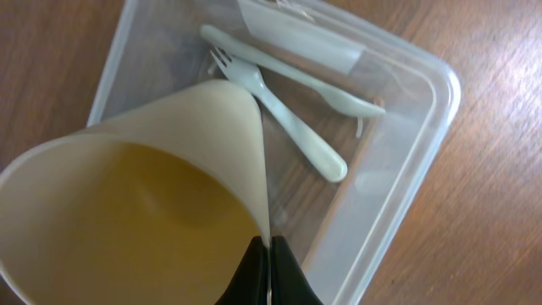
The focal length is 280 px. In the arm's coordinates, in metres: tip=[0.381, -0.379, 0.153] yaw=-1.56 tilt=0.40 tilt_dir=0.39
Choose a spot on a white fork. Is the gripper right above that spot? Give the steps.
White fork: pixel (241, 71)
Spot straight below the gripper: (296, 174)
Offset right in the image: about -0.047 m
Offset up in the image: about 0.091 m
Image right, in the arm's axes = (cos(yaw), sin(yaw)) = (cos(-1.56), sin(-1.56)) = (0.011, -1.000)
Image up, in the arm's axes = (-sin(yaw), cos(yaw)) = (1.000, 0.011)
Move = offset right * image right + offset up * image up = -0.047 * (0.011, -1.000) + 0.091 * (1.000, 0.011) = (0.090, 0.048) m
Target = tip + move = (0.381, -0.379) + (0.090, 0.048) = (0.471, -0.331) m
Distance to move = sqrt(0.090^2 + 0.048^2) = 0.102 m
Lined up (within 0.02 m)? 0.102 >= 0.02, so no
